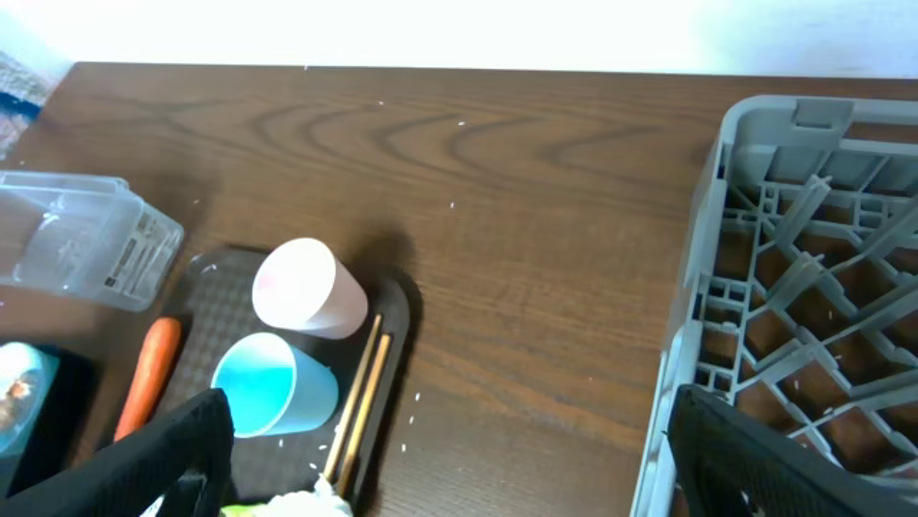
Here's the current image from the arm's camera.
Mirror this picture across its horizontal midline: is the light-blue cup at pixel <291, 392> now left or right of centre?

Left

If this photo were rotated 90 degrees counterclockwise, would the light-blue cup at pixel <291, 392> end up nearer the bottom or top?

Bottom

